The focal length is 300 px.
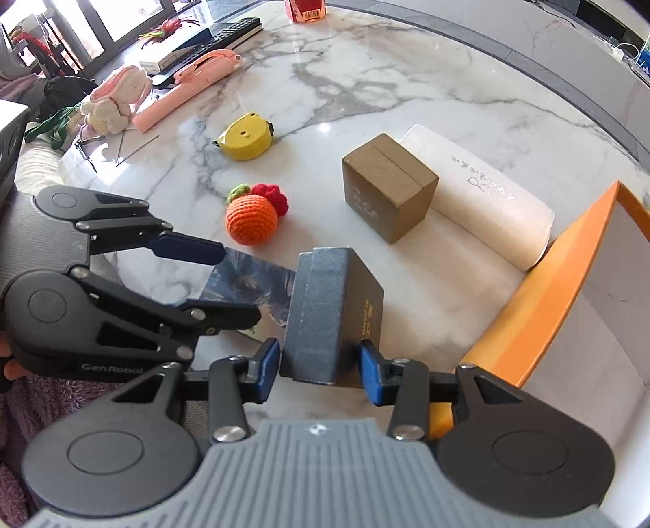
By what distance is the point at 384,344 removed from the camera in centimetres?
21.8

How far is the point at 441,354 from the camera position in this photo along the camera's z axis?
0.210 meters

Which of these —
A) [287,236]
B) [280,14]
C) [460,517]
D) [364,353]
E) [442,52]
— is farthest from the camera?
[280,14]

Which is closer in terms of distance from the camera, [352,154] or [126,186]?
[352,154]

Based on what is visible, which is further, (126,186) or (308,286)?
(126,186)

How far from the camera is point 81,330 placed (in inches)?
3.48

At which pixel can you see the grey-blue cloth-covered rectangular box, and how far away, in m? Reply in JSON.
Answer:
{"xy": [325, 317], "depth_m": 0.135}

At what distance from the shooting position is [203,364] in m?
0.227

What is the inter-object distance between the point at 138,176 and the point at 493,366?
0.392m

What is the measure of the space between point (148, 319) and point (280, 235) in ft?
0.507

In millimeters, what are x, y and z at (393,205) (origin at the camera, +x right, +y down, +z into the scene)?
(48, -45, 193)

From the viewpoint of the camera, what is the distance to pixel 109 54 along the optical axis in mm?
1412

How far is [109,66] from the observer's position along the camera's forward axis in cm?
142.2

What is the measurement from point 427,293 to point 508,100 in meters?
0.305

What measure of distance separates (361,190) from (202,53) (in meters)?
0.388

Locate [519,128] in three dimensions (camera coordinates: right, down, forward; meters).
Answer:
(0.242, -0.176, 0.280)

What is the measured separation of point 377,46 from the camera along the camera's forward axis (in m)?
0.358

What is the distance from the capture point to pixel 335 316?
0.134 m
